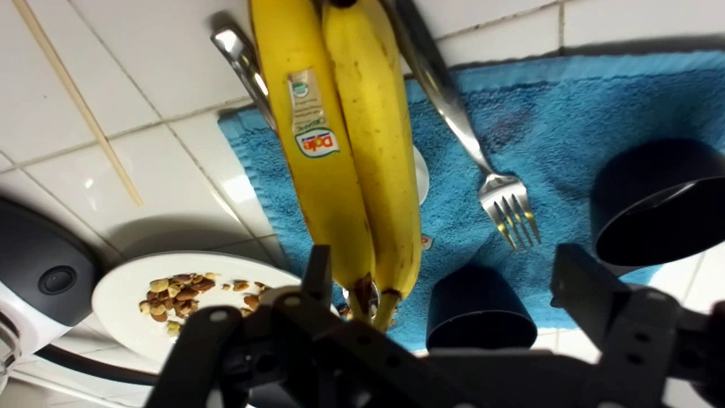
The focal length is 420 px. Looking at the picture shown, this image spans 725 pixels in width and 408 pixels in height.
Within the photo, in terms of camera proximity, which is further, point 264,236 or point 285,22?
point 264,236

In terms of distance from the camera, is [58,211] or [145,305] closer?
[58,211]

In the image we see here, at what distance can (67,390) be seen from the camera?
52.6cm

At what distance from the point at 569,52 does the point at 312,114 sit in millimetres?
135

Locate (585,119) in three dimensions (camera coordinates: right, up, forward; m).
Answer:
(0.126, 0.049, 0.237)

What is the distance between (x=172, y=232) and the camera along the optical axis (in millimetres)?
314

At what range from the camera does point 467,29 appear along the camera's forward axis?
204mm

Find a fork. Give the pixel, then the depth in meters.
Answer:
[503,195], 0.273 meters

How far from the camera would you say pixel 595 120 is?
0.777ft

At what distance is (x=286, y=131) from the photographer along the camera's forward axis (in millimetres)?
193

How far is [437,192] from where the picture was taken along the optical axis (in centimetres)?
27.5

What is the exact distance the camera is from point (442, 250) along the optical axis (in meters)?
0.318

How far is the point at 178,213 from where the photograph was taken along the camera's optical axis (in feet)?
0.985

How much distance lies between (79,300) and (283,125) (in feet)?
0.848

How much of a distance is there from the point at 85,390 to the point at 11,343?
28.6cm

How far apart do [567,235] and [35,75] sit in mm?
347

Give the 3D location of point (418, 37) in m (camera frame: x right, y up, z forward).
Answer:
(0.025, 0.081, 0.199)

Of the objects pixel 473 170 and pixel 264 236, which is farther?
pixel 264 236

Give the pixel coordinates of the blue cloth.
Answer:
(538, 118)
